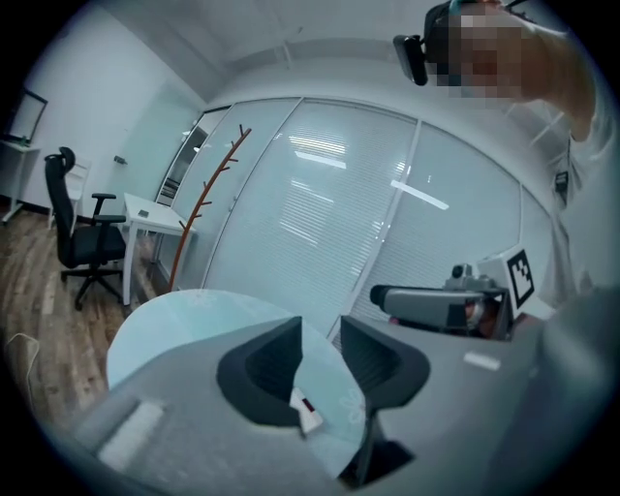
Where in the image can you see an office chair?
[81,241]

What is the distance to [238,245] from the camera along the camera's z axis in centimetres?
104.6

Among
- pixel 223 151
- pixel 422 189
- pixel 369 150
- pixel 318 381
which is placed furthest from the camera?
pixel 223 151

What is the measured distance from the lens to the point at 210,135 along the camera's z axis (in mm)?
1385

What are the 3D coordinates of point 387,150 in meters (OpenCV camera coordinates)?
(0.536, -0.681, 0.869)

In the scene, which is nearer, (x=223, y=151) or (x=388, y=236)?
(x=388, y=236)

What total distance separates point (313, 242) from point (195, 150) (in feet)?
10.658

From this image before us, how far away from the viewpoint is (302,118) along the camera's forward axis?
106.5 cm

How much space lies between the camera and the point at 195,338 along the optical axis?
0.327 meters

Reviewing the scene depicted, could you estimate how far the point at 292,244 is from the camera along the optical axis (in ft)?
3.113

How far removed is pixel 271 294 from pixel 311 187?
2.558ft

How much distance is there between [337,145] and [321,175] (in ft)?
0.949

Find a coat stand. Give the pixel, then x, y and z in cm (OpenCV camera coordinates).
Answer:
[204,193], at (-79.4, -38.5, 89.5)

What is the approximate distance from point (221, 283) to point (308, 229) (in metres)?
0.836

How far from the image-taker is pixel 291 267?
0.934m

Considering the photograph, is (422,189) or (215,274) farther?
(215,274)

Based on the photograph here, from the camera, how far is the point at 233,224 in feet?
3.535

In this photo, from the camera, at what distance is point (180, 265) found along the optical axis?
1.134m

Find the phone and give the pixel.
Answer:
(305, 414)

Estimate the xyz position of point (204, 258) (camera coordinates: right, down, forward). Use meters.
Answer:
(-0.954, 0.112, 1.114)
